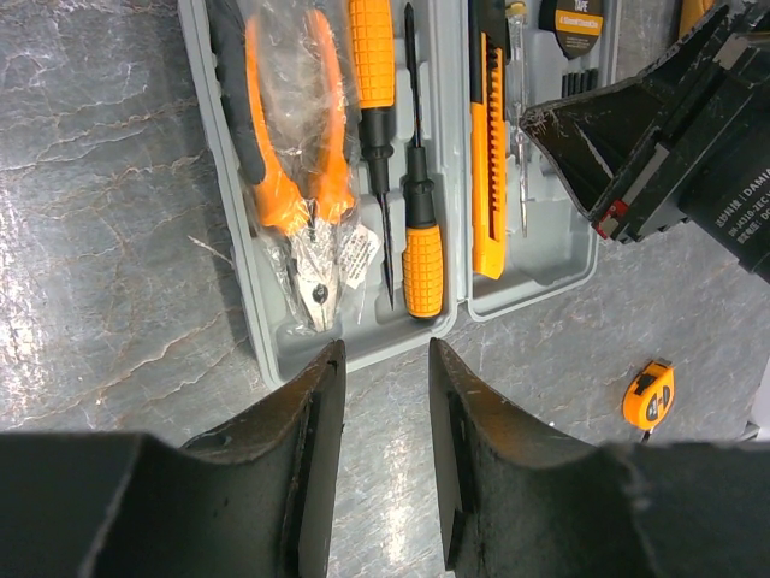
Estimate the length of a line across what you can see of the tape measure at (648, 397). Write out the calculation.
True span ≈ 7.2 cm
Opposite edges: (635, 425), (667, 362)
Span in the image = sqrt((667 - 635)^2 + (425 - 362)^2) = 71 px
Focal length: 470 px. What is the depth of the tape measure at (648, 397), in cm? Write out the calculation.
Depth = focal length * true span / span in the image = 470 * 7.2 / 71 = 47.7 cm
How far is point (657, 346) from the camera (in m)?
0.48
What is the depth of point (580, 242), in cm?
34.5
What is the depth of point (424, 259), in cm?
26.1
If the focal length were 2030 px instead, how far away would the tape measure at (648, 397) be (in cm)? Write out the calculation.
Depth = focal length * true span / span in the image = 2030 * 7.2 / 71 = 205.9 cm
